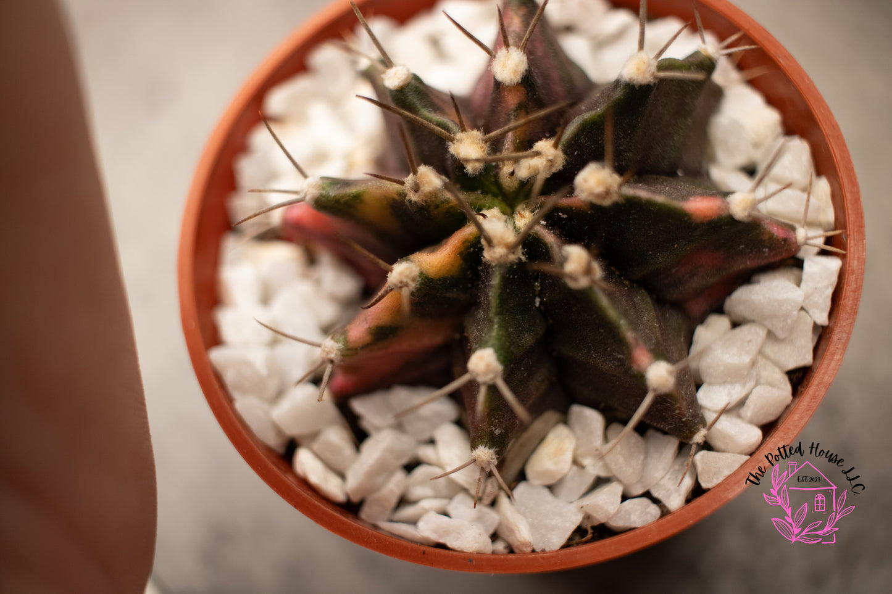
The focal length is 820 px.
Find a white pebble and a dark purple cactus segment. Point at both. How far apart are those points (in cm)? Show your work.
White pebble: pixel (742, 127), depth ≈ 8.7 cm
Dark purple cactus segment: pixel (515, 353), depth ≈ 7.0 cm
Difference in the image plane ≈ 3.4 cm
Depth difference = 8.7 − 7.0 = 1.7 cm
Distance = √(difference in the image plane² + depth difference²) = √(3.4² + 1.7²) = 3.8 cm
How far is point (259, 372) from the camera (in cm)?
9.0
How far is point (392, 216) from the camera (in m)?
0.076
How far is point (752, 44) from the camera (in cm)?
8.8
